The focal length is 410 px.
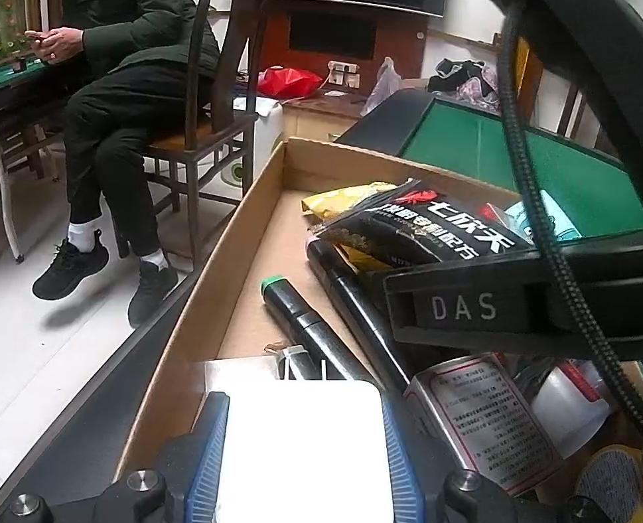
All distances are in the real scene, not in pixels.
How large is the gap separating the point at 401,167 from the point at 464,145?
0.740 feet

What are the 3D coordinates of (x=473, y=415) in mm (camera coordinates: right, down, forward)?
(53, 52, 128)

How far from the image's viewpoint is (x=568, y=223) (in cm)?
21.7

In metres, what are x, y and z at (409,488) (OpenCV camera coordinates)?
(0.020, 0.050, 0.080)

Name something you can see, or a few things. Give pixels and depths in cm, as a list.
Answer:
- dark coat [121, 50]: 95.7 cm
- printed label [489, 422]: 12.6 cm
- shallow cardboard box [194, 316]: 14.5 cm
- white charger block [303, 458]: 9.8 cm
- green cap [300, 316]: 17.3 cm

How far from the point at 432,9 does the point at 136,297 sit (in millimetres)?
1889

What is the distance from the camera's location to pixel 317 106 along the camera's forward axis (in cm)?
192.2

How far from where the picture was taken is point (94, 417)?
5.06 inches

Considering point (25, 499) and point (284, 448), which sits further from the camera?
point (284, 448)

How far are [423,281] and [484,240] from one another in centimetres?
6.5

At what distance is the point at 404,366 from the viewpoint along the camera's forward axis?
15.5cm

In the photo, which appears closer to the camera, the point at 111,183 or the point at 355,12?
the point at 111,183

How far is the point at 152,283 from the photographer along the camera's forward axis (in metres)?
1.225

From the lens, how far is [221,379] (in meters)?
0.148

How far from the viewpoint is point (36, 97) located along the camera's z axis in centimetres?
100.7

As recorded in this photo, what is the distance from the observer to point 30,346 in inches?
39.29

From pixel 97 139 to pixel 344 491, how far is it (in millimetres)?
1127

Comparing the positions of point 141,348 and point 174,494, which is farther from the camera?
point 141,348
